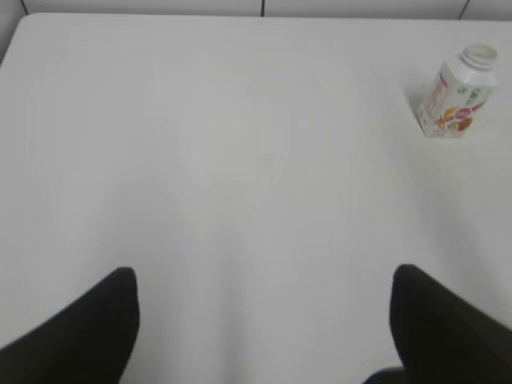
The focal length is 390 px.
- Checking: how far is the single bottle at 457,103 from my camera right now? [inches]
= 16.1
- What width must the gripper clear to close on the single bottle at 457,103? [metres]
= 0.056
